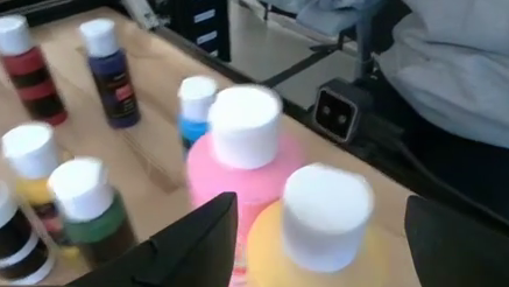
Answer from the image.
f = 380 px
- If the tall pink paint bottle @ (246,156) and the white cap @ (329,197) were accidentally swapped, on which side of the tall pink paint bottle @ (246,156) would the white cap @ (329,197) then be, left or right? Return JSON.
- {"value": "left"}
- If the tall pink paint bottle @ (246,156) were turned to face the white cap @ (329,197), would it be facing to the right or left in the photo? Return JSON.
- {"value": "right"}
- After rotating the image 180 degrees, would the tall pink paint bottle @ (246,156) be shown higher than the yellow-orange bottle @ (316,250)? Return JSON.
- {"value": "no"}
